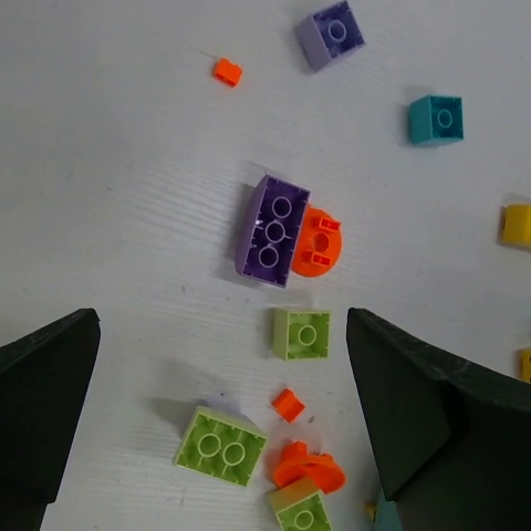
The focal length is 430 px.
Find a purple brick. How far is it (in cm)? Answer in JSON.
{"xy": [279, 201], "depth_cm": 27.3}
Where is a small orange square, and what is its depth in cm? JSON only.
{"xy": [227, 71], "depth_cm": 26.9}
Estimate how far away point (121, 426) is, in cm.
25.9
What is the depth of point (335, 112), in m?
0.303
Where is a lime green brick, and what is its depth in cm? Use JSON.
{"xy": [222, 447], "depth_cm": 24.1}
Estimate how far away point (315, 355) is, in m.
0.278
